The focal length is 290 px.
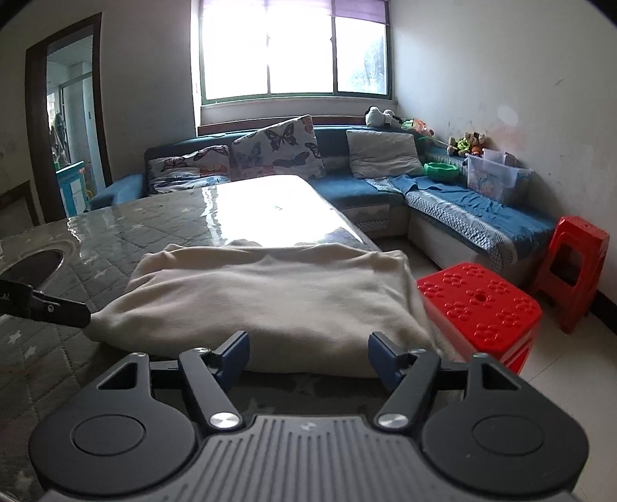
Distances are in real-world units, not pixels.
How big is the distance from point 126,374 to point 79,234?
569mm

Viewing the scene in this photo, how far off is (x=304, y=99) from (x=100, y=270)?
277.5cm

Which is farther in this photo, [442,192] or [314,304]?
[442,192]

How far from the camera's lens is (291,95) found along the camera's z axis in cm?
254.1

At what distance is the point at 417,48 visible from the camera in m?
2.030

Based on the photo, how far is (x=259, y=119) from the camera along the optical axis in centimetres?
231.3

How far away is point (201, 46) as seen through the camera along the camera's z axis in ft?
6.726

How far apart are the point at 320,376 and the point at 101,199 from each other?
1.624m

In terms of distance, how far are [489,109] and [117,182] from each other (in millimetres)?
2657

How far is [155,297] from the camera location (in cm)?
21.4

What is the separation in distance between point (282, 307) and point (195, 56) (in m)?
2.668

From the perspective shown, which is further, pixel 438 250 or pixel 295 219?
pixel 438 250

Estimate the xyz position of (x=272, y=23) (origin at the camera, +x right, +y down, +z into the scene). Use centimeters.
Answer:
(-37.8, -246.7, 208.2)

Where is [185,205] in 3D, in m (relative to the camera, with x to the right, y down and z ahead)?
(-0.250, -0.125, 0.528)

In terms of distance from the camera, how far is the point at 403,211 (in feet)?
5.594

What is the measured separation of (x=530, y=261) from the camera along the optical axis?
1.120 metres

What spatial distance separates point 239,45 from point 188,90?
996 mm

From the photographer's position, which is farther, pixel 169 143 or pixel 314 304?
pixel 169 143

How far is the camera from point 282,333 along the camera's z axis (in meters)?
0.176

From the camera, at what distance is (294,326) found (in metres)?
0.182

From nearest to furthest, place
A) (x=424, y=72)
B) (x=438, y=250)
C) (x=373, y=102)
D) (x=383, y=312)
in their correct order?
(x=383, y=312)
(x=438, y=250)
(x=424, y=72)
(x=373, y=102)

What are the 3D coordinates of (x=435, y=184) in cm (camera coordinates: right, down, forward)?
(85.8, -56.3, 174.9)

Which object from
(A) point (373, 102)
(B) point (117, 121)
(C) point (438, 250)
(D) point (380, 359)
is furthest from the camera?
(A) point (373, 102)
